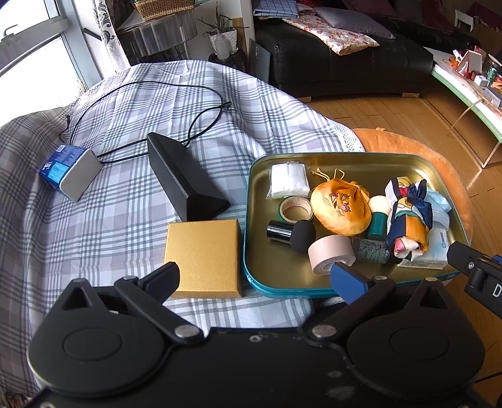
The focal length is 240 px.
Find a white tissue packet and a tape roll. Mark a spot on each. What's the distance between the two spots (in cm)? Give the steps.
White tissue packet: pixel (288, 177), depth ≈ 31.1 cm
Tape roll: pixel (330, 249), depth ≈ 22.0 cm
Gap in the image plane ≈ 8.6 cm
Depth gap = 31.1 − 22.0 = 9.1 cm
Straight-line distance = √(gap in the image plane² + depth gap²) = √(8.6² + 9.1²) = 12.5 cm
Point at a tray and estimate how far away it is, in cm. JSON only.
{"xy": [278, 272], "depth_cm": 25.8}
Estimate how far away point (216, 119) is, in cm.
42.4
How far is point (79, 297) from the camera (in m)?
0.071
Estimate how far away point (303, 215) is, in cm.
30.1
